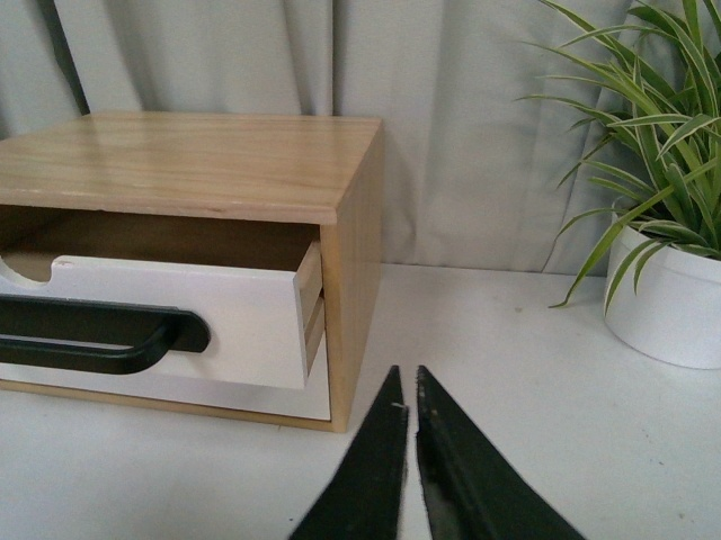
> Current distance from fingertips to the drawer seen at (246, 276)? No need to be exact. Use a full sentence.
The gap from the gripper tips to the drawer seen at (246, 276) is around 6 inches.
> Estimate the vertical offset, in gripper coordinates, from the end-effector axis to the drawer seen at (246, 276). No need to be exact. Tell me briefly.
You'd move 2 inches down.
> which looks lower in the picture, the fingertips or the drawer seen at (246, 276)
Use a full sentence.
In the picture, the fingertips appear lower than the drawer seen at (246, 276).
